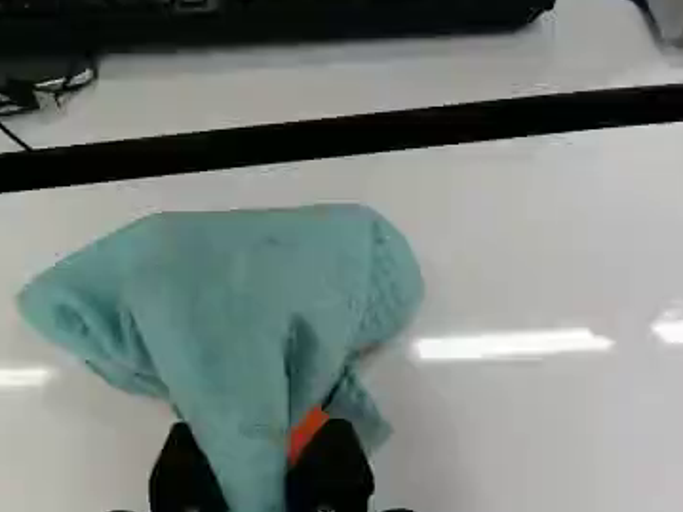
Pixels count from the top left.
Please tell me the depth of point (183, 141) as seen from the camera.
28.1 centimetres

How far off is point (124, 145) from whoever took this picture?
27.4 centimetres

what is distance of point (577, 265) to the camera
26.4 centimetres

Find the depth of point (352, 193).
27.4 centimetres

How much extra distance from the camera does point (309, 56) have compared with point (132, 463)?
14.3 centimetres

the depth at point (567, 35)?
35.3 centimetres

